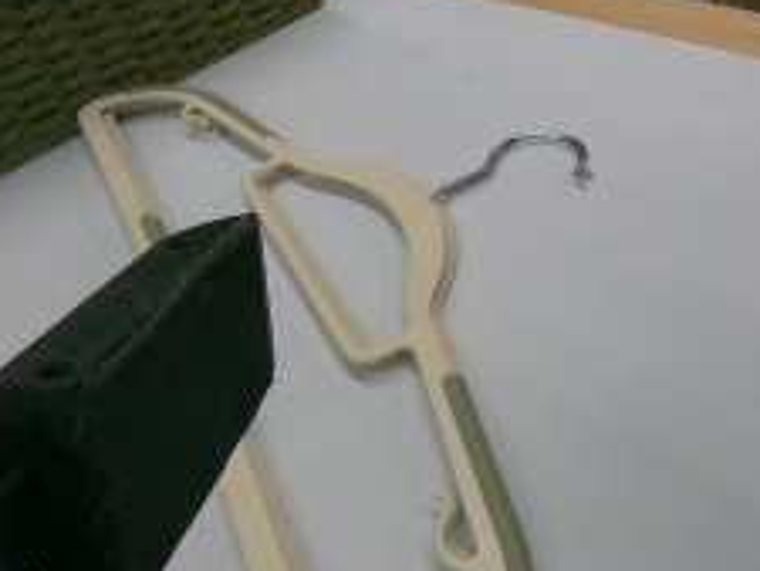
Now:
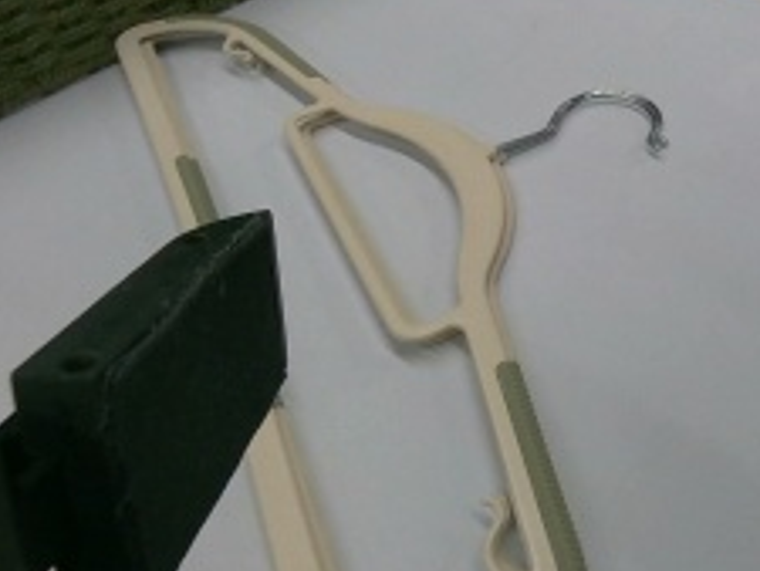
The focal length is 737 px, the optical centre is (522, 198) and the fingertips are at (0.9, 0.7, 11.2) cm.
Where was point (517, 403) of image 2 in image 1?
[461, 409]
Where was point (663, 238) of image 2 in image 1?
[592, 258]
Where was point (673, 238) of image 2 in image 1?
[601, 258]
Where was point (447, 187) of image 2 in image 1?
[394, 227]
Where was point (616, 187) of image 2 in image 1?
[549, 218]
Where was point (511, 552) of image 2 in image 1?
[460, 538]
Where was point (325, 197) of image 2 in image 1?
[282, 244]
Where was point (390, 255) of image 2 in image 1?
[343, 290]
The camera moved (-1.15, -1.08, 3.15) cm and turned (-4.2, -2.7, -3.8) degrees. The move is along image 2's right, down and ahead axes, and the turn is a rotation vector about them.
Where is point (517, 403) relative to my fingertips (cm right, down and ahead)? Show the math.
In image 1: (461, 409)
Lens distortion: small
With the camera's turn undone = (461, 409) rotated by (4.2, 2.7, 3.8) degrees = (485, 348)
Shift in y = 348 - 403 = -55 px
Pixels from centre = 348 - 198 = 150 px
Depth = (focal length * move down - pixels from centre * move ahead) / shift = (737 * (-1.08) - 150 * 3.15) / (-55) = (-795.96 - 472.5) / (-55) = -1268.46 / (-55) = 23.1 cm
Right of the camera = (x - centre x) * depth / focal length = (517 - 522) * 23.1 / 737 = -0.2 cm
Down from the camera = (y - centre y) * depth / focal length = (403 - 198) * 23.1 / 737 = 6.4 cm
Offset = (right, down, depth) - fingertips = (-0.2, 6.4, 23.1) - (0.9, 0.7, 11.2) = (-1.1, 5.7, 11.9) cm
Between the fingers? no
